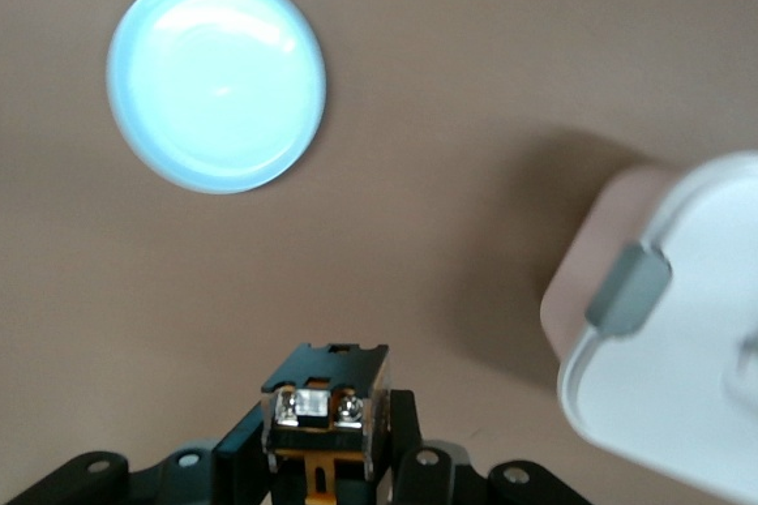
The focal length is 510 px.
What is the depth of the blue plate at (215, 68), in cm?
45.5
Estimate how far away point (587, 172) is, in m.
0.48
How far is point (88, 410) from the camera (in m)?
0.56
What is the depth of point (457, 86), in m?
0.46
